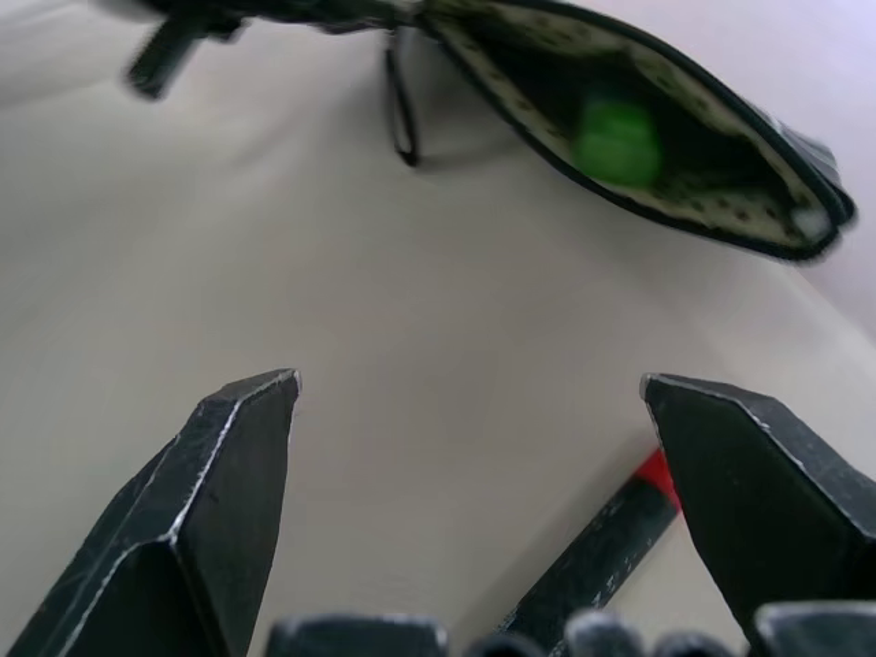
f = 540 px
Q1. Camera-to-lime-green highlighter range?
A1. 7.9 in

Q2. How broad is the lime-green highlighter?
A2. 1.2 in

